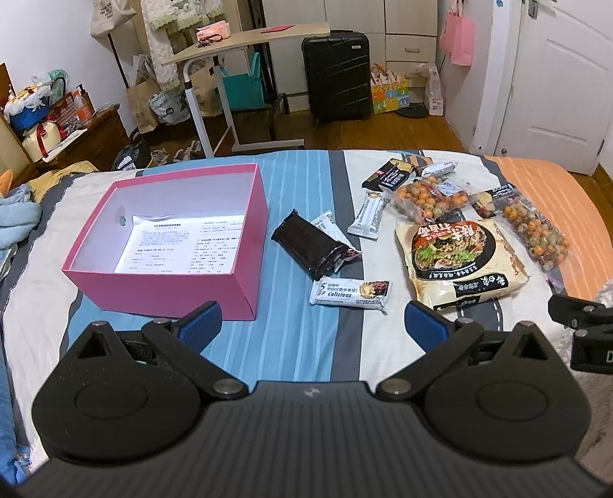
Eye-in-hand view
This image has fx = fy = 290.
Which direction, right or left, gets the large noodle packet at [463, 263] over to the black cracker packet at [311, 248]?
left
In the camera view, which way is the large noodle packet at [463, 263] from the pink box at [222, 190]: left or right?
right
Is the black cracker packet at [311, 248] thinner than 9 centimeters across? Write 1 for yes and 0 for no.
1
